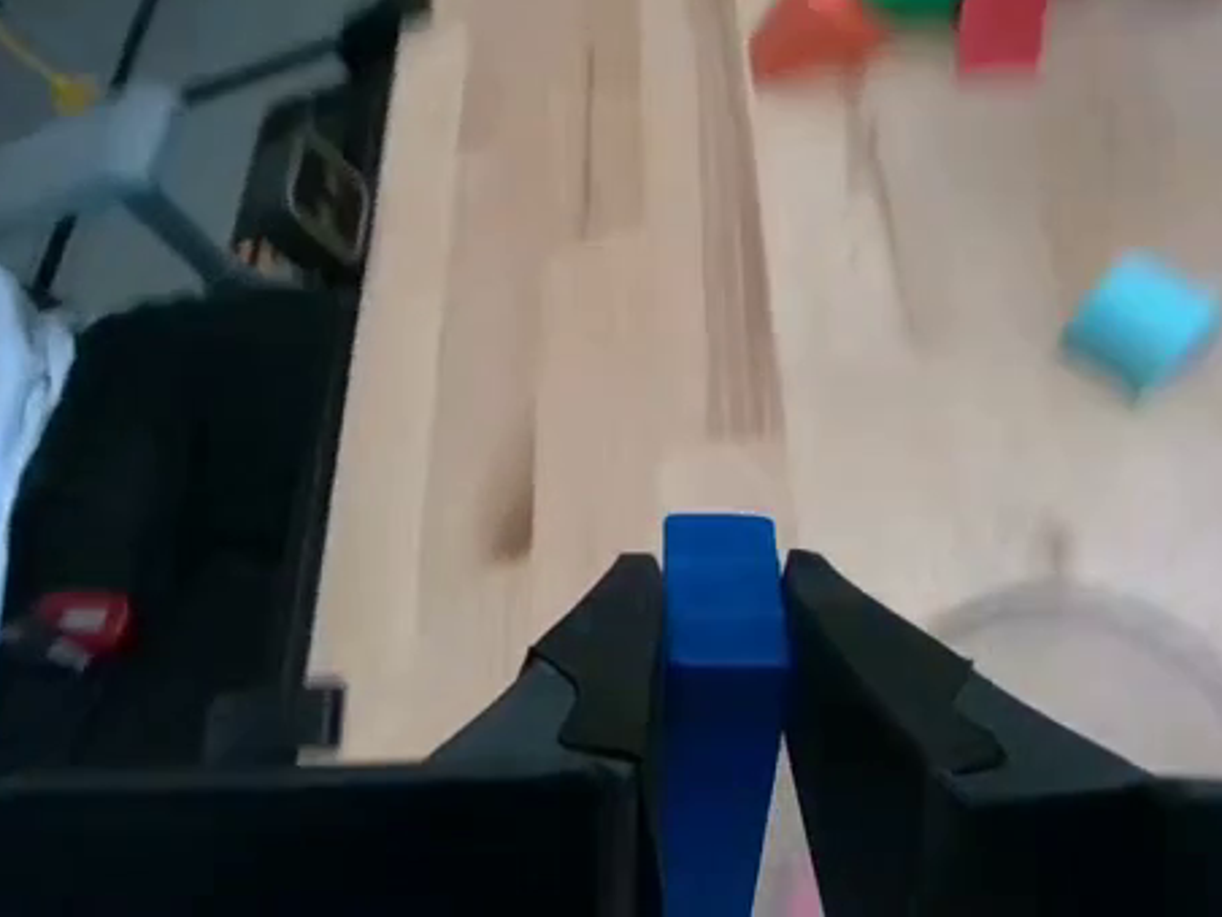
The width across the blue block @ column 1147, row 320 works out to 3.3 centimetres.
